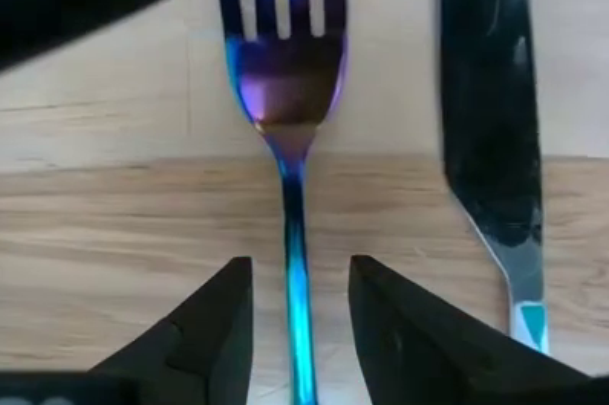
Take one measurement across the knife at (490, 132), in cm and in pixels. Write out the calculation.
True span ≈ 2.0 cm
Edges: (443, 135), (537, 130)
Span in the image = √((537 − 443)² + (135 − 130)²) = 94 px
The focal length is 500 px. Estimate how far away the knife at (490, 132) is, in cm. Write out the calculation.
Depth = focal length × true span ÷ span in the image = 500 × 2.0 ÷ 94 = 10.6 cm
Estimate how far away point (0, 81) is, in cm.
11.3
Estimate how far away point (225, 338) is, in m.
0.069
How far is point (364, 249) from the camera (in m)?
0.121
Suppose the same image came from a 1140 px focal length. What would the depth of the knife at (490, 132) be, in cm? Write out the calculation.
Depth = focal length × true span ÷ span in the image = 1140 × 2.0 ÷ 94 = 24.3 cm
